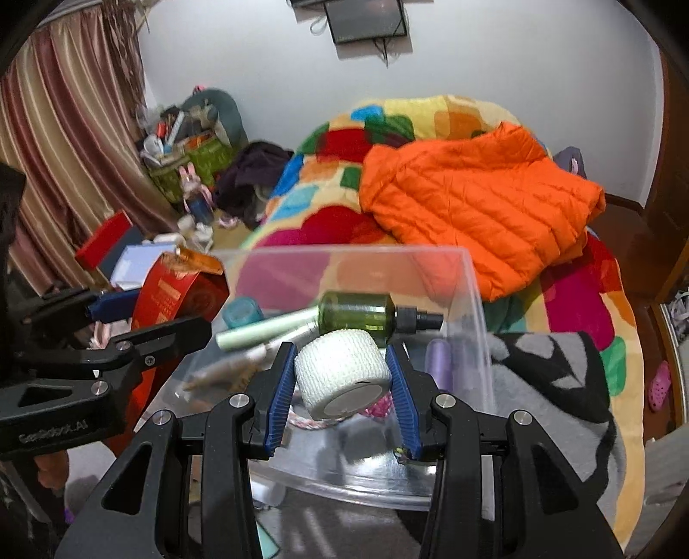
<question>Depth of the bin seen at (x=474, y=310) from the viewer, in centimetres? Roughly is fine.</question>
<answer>14 cm</answer>
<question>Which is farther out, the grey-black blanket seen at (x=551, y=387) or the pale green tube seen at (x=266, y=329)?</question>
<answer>the pale green tube</answer>
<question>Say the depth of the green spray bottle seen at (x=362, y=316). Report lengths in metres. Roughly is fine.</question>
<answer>0.20 m</answer>
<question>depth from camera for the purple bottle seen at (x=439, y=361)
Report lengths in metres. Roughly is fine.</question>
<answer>0.17 m</answer>
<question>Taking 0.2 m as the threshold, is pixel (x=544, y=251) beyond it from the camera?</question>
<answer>yes</answer>
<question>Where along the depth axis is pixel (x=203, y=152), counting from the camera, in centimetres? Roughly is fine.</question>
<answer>135 cm</answer>
